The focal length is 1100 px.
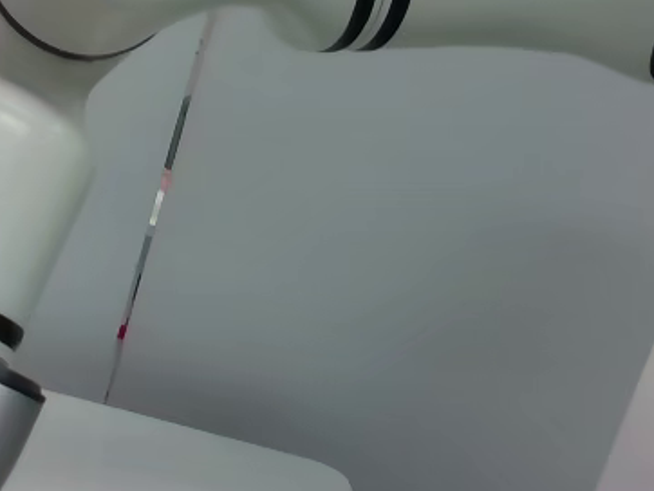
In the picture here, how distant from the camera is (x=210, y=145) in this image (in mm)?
818

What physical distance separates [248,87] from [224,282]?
15.0 centimetres

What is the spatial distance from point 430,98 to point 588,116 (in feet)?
0.37

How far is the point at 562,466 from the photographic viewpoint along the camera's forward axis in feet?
2.92

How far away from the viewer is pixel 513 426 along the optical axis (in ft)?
2.88

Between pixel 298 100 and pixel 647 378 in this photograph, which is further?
pixel 647 378

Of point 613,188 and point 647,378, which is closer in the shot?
point 613,188

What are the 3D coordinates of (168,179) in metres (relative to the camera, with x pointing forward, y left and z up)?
(0.825, 0.119, 0.050)

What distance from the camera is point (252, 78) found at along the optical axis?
809mm

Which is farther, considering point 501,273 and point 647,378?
point 647,378

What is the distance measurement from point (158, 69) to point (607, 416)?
436mm

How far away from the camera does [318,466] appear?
0.81 metres

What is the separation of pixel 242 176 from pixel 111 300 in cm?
14.3

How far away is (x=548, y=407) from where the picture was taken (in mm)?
876

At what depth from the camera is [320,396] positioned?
0.86 m

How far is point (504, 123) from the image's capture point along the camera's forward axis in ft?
2.71

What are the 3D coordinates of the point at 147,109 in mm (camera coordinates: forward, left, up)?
(811, 133, 102)

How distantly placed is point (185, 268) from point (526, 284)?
0.850ft

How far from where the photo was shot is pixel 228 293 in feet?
2.77

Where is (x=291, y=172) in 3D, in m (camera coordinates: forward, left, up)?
(0.826, 0.026, 0.055)

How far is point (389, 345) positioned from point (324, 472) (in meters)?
0.12
